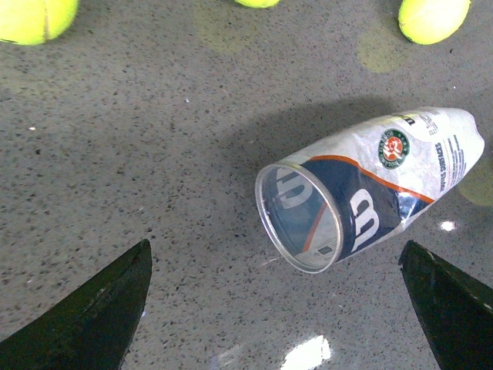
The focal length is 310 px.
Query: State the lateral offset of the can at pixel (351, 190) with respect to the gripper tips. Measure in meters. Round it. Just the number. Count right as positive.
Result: 0.05
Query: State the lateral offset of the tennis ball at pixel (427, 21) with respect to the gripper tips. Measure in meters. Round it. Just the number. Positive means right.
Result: 0.19
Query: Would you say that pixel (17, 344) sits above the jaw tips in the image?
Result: no
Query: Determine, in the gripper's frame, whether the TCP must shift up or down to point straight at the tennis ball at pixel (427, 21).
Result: up
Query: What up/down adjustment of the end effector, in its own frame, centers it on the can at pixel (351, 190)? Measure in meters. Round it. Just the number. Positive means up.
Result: -0.02
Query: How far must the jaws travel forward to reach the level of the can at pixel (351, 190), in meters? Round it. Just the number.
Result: 0.08
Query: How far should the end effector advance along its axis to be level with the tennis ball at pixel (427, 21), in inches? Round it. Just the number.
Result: 12
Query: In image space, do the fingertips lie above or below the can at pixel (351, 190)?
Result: below
